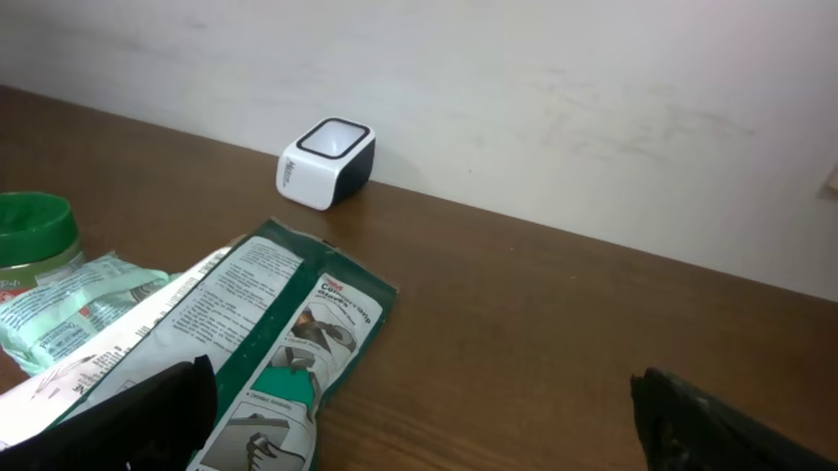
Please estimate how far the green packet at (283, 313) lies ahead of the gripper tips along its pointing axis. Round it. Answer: 0.19 m
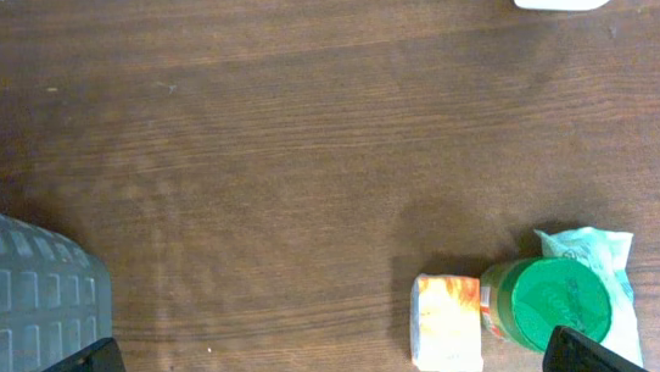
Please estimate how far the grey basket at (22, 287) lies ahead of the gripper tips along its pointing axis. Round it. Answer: 0.13 m
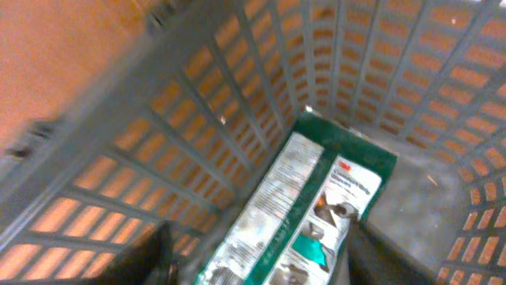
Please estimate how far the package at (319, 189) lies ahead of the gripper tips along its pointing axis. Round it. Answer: 0.20 m
